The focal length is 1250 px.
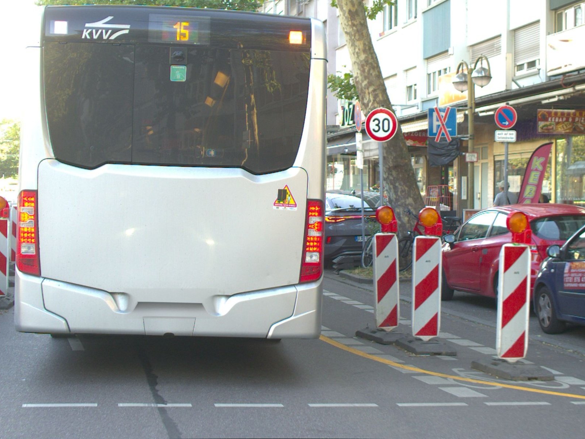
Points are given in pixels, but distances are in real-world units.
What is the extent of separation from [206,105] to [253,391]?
7.53 feet

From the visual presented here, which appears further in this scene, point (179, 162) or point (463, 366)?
point (463, 366)

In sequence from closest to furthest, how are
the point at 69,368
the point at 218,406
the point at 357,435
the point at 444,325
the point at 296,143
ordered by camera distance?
the point at 357,435, the point at 218,406, the point at 296,143, the point at 69,368, the point at 444,325

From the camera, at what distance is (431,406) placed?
9.73m

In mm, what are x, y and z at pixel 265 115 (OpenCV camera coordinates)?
(-211, -811, 9836)

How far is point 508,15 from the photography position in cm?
3407

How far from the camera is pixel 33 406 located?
929cm

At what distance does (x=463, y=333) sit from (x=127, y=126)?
21.5ft

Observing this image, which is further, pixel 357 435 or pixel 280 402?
pixel 280 402

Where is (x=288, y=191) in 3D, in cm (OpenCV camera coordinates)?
(-3, -22, 984)

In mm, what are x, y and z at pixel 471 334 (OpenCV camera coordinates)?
(2117, 1346, 14834)

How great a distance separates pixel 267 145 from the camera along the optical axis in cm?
979

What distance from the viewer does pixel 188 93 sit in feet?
32.0

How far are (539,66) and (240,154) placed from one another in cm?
2363

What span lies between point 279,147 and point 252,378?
2.07 m

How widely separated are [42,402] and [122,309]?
95 cm

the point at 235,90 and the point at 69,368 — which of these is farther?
the point at 69,368

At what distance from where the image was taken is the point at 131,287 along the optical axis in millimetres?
9740

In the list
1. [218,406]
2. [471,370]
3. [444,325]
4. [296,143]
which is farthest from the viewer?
[444,325]

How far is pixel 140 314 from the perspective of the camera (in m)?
9.75

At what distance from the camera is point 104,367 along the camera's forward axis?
1115 cm

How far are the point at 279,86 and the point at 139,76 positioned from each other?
110 centimetres

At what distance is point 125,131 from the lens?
9.72 metres
